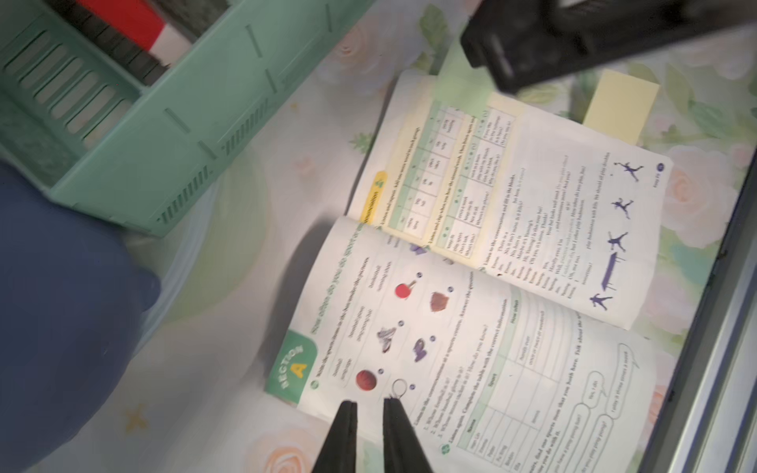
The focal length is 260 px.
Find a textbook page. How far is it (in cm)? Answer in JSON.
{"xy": [521, 385], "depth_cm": 19.6}
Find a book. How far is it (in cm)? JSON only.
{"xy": [471, 298], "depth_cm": 20.3}
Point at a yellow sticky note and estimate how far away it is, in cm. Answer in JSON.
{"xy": [624, 95], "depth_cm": 25.0}
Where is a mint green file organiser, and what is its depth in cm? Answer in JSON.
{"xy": [122, 148], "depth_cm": 16.2}
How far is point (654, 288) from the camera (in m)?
0.229
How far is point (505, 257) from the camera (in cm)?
22.9
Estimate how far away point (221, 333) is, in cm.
22.3
